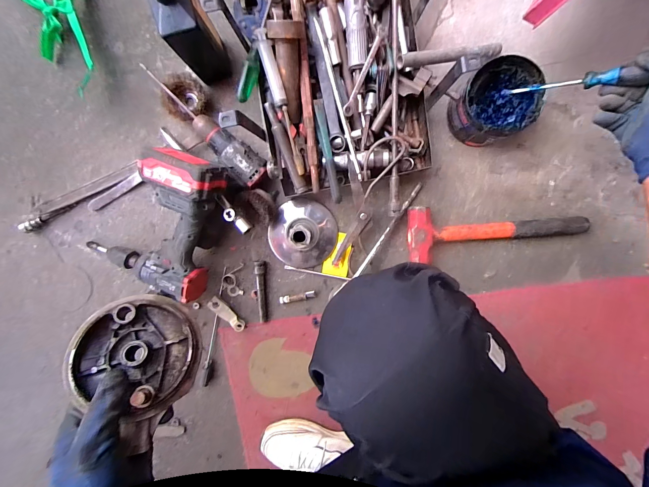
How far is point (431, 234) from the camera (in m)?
0.543
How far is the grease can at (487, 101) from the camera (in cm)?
51.3
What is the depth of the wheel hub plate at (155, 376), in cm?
29.3
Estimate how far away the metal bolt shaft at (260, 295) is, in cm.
58.6
